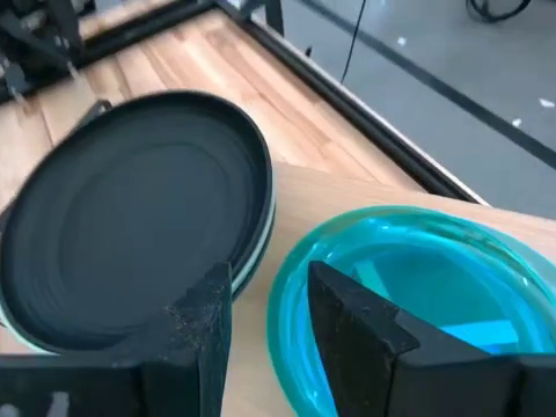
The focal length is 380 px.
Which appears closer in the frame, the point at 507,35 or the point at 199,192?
the point at 199,192

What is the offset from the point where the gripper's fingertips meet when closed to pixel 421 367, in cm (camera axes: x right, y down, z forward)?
(2.2, 0.4, -5.2)

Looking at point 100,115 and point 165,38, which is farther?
point 165,38

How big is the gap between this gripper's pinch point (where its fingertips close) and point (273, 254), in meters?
0.160

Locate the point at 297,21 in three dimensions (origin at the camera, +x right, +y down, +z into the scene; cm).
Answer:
(10.5, -108.4, 220.9)

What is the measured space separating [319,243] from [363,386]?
17.7 centimetres

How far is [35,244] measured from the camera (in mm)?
240

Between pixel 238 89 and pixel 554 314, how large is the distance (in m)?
0.503

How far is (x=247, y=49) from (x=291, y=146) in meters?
0.245

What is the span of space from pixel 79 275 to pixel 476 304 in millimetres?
243

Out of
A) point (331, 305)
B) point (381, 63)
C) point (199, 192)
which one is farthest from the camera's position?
point (381, 63)

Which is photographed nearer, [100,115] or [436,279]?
[436,279]

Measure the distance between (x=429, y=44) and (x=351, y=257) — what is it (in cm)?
203.8

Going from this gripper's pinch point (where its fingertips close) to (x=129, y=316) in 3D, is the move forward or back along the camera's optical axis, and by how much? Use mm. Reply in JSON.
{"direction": "forward", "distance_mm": 100}

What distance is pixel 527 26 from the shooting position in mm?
1973

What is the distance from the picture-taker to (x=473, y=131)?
5.273 ft

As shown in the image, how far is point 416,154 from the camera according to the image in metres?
0.481

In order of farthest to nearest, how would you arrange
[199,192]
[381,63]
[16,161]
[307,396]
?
[381,63], [16,161], [199,192], [307,396]

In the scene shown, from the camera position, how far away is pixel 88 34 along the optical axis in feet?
2.367

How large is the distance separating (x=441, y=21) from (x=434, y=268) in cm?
221.8

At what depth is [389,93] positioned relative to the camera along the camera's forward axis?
1782 millimetres

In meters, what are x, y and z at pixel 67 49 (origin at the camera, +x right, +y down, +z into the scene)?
(-0.263, -0.200, 0.447)

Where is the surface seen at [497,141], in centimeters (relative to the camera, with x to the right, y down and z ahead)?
(85.6, -26.1, 157.0)

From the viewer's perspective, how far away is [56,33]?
0.457 m

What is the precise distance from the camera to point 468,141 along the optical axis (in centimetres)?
158.1

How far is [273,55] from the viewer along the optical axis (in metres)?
0.641

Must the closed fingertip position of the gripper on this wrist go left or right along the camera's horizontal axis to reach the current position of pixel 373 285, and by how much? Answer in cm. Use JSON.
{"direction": "right", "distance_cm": 6.0}
